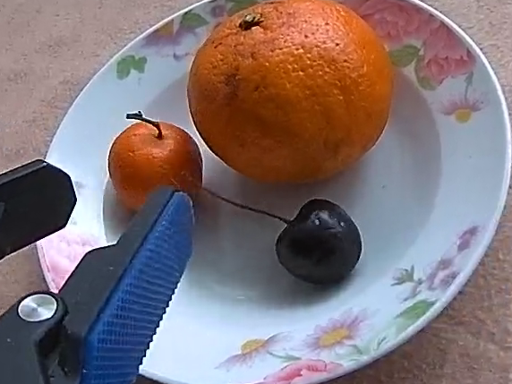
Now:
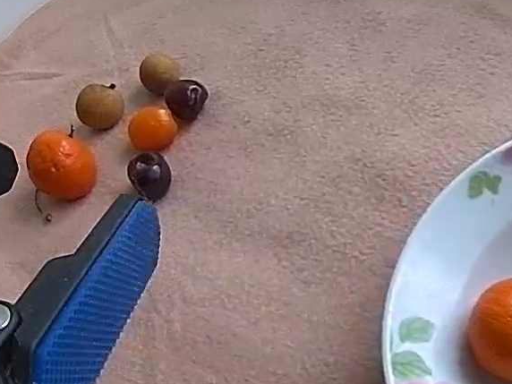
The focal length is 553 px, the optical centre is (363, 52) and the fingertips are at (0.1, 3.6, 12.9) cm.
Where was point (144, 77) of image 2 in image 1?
out of view
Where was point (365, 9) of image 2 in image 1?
out of view
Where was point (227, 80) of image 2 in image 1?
out of view
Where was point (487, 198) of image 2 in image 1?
[134, 77]
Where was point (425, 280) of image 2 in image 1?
[79, 151]
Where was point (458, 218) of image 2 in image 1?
[109, 98]
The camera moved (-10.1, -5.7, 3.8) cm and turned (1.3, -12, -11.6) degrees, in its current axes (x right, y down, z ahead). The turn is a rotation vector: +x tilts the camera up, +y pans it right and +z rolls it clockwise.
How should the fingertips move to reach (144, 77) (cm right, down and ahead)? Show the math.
In image 1: out of view, so can't triangulate
Depth ~ 31.9 cm
Right of the camera ~ -13.4 cm
Down from the camera ~ 1.5 cm
From the fingertips = (right, down, depth) - fingertips = (-13.4, 1.5, 31.9) - (0.1, 3.6, 12.9) = (-13.5, -2.1, 19.0) cm
Would the fingertips close on that exact spot? no
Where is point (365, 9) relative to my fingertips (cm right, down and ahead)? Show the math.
In image 1: out of view, so can't triangulate
Depth ~ 35.3 cm
Right of the camera = (x - centre x) * depth / focal length = (365 - 363) * 35.3 / 553 = 0.1 cm
Down from the camera = (y - centre y) * depth / focal length = (9 - 52) * 35.3 / 553 = -2.7 cm
From the fingertips = (right, down, depth) - fingertips = (0.1, -2.7, 35.3) - (0.1, 3.6, 12.9) = (0.0, -6.3, 22.4) cm
Would the fingertips close on that exact spot? no
